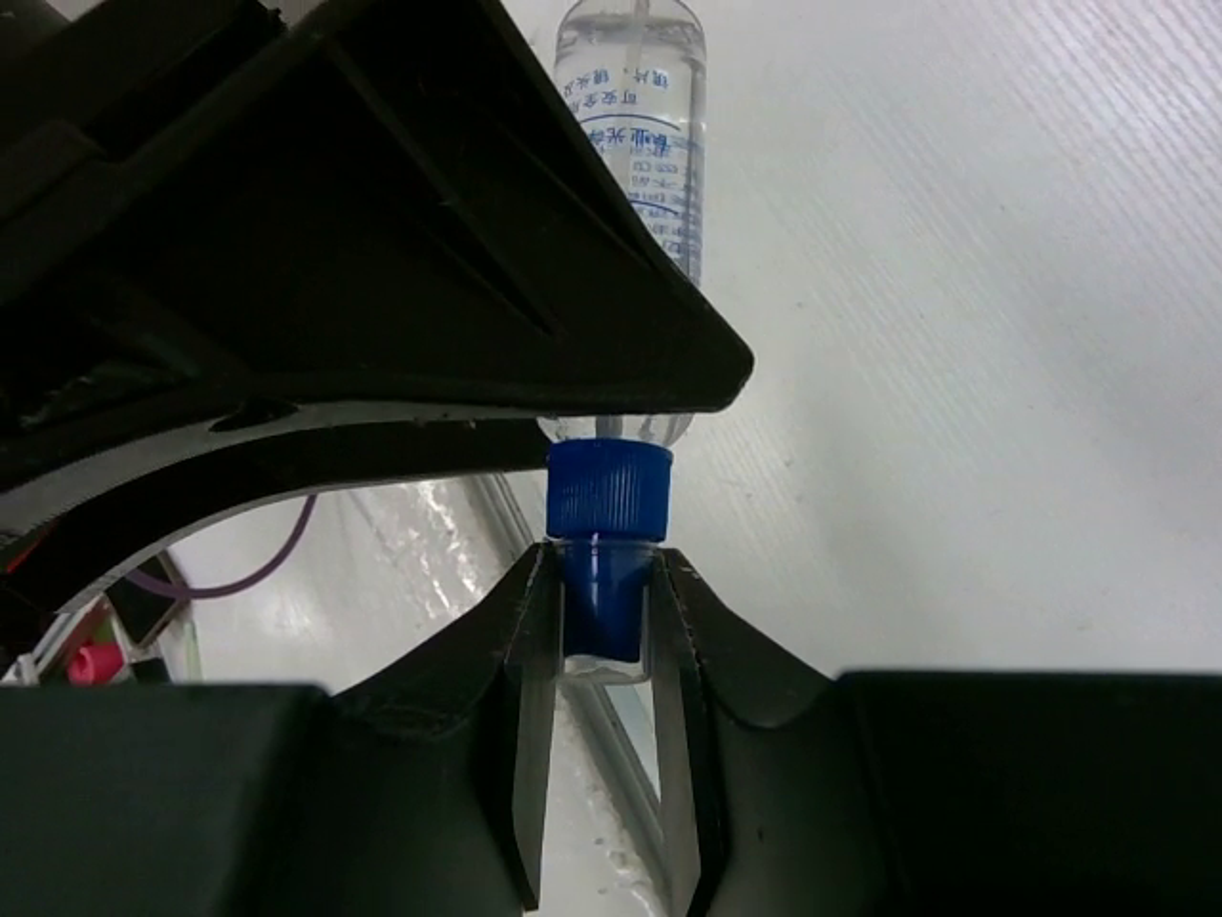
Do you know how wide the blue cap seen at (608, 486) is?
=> 2.1 cm
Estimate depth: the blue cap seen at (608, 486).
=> 12.8 cm
